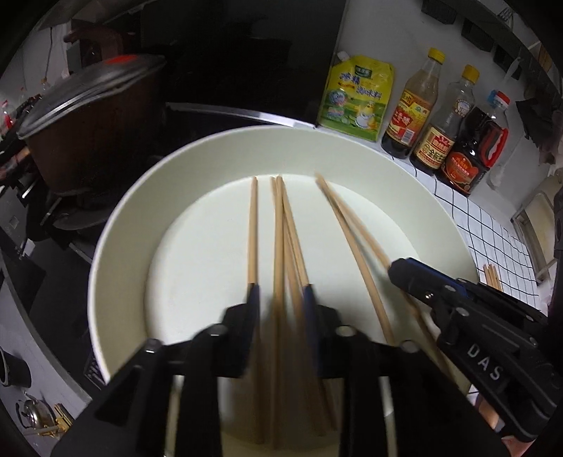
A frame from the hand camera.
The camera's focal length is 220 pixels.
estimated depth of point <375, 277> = 18 centimetres
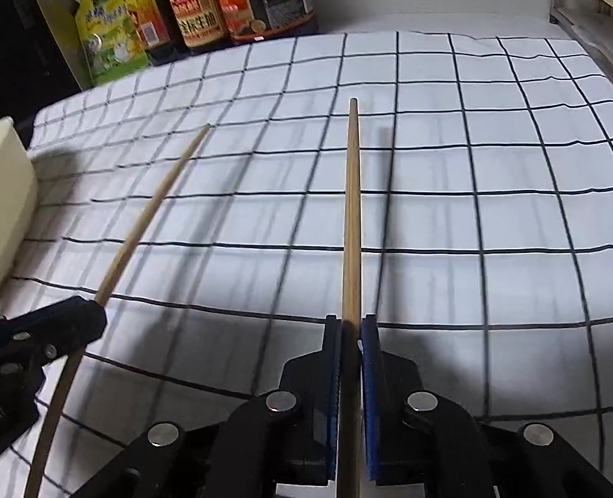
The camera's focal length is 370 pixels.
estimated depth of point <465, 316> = 14 centimetres
